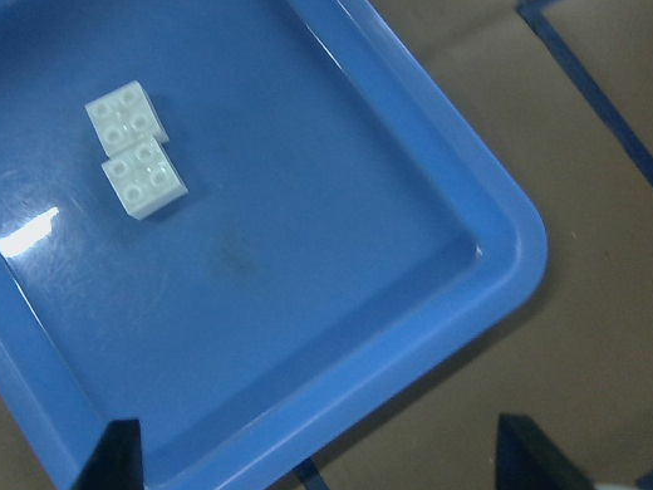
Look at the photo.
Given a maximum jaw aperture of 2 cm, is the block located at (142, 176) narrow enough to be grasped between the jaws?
No.
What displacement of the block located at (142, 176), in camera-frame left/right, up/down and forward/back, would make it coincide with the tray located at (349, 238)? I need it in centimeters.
11 cm to the right, 3 cm down, 0 cm forward.
